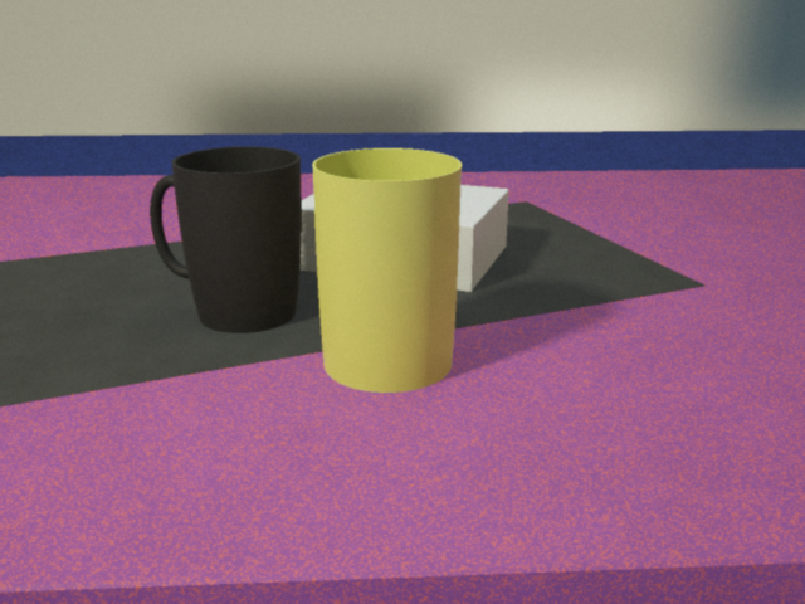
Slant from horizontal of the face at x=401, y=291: 89°
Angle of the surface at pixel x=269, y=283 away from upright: 6°
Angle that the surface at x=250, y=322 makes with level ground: 81°
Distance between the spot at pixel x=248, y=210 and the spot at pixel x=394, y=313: 0.152 m
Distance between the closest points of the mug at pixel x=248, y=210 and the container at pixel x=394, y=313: 0.052 m
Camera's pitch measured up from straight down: 68°
